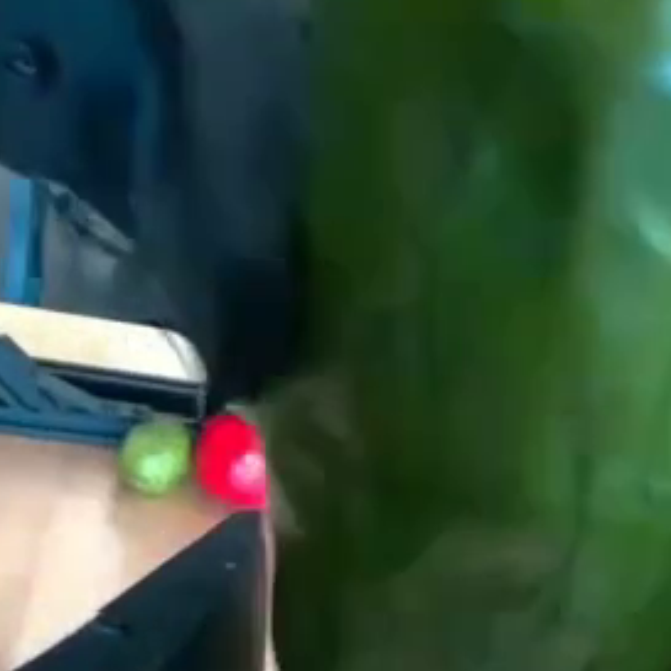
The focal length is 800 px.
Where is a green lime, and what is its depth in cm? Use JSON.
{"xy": [158, 446], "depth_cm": 51.6}
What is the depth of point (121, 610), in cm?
7.5
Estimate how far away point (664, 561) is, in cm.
6.3
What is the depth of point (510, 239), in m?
0.05
